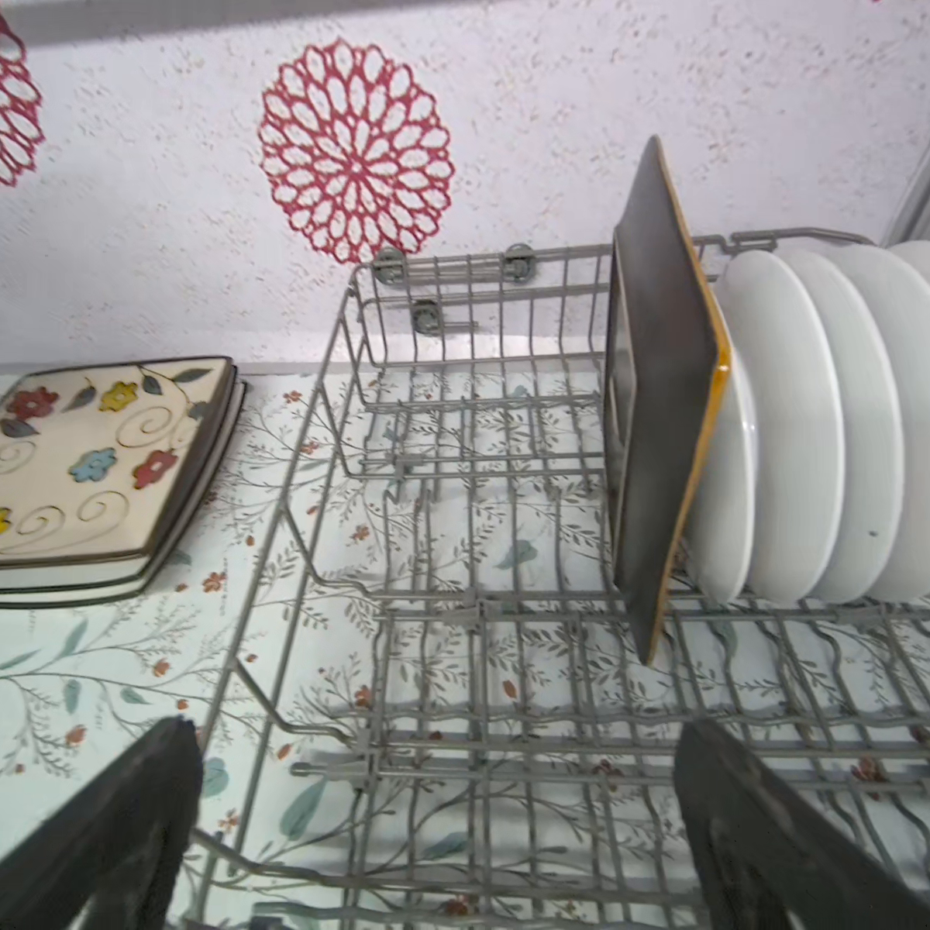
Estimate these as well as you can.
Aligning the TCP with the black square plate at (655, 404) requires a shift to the right.
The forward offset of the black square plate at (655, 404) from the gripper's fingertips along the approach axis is 4.8 in.
